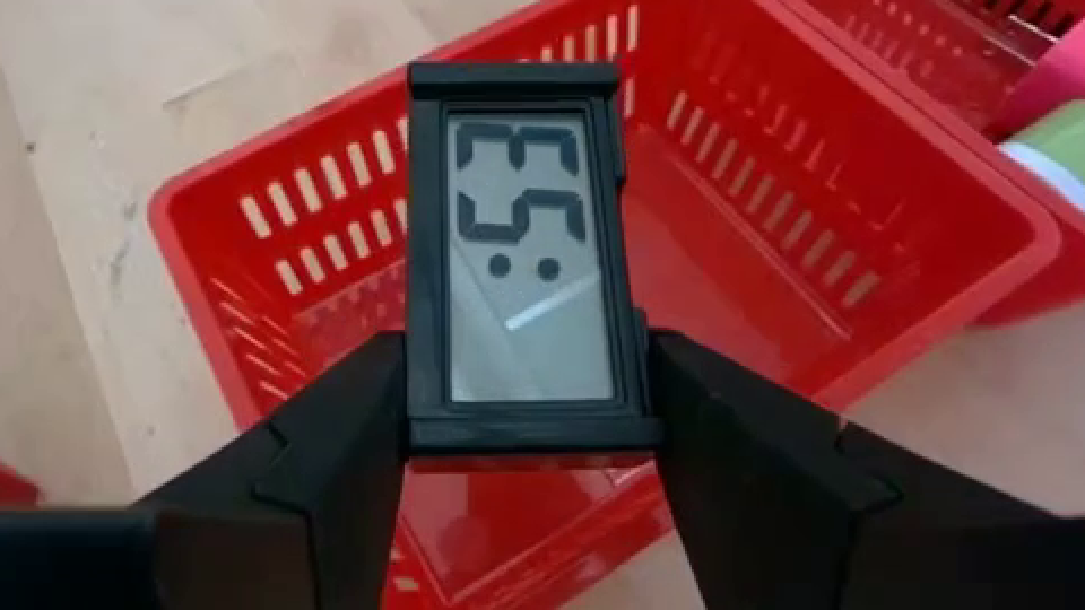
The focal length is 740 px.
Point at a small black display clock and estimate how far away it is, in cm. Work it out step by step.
Pixel: (523, 321)
Opposite edges: (410, 259), (625, 259)
Span in the image = 625 - 410 = 215 px
Real span ≈ 3.1 cm
Depth = focal length × real span / span in the image = 740 × 3.1 / 215 = 10.7 cm
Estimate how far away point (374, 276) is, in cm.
20.7
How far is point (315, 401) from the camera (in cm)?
7.9
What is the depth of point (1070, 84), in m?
0.191
